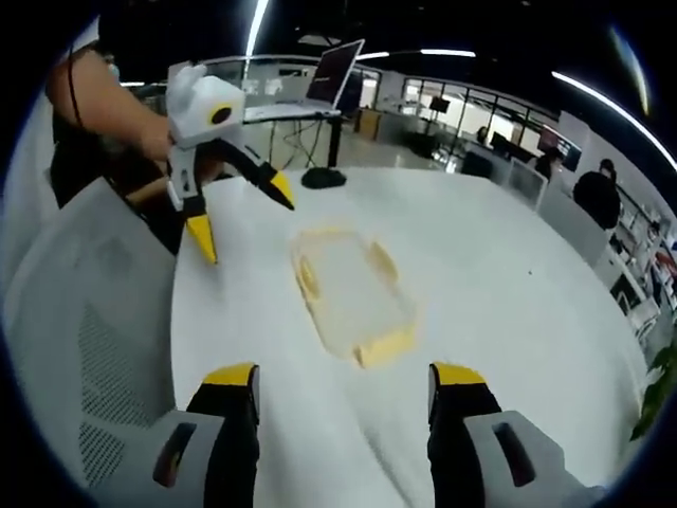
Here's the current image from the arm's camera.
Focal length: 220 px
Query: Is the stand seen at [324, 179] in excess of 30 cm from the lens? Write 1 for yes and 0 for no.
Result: 1
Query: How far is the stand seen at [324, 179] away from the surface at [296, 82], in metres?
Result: About 5.546 m, straight-line.
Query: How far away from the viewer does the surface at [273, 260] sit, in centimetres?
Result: I'd estimate 28.0 cm.
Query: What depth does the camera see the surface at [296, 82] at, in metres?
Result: Looks like 4.059 m.
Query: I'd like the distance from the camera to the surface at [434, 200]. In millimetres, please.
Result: I'd estimate 512 mm.
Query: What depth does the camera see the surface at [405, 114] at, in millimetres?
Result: 4086 mm, roughly.
